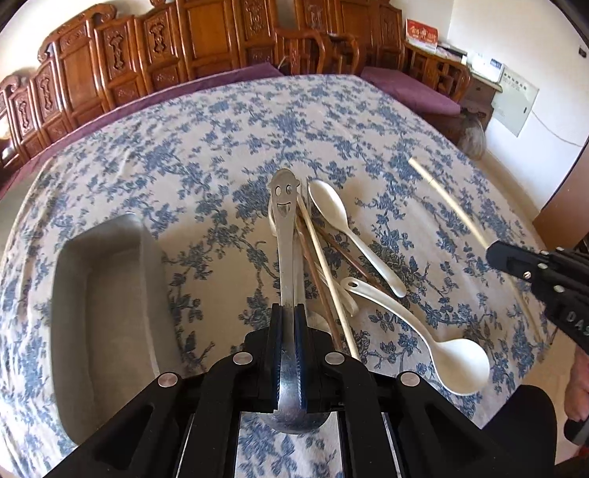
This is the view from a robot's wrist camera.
Query: Looking at this photo, what's the depth of pixel (x=484, y=283) (millimetres)? Roughly is fine.
Result: 222
Query: Do you think pixel (x=252, y=222) or pixel (x=155, y=295) is closer to the camera?
Result: pixel (x=155, y=295)
Query: Need the closer of pixel (x=167, y=266) and pixel (x=444, y=177) to the camera.
Result: pixel (x=167, y=266)
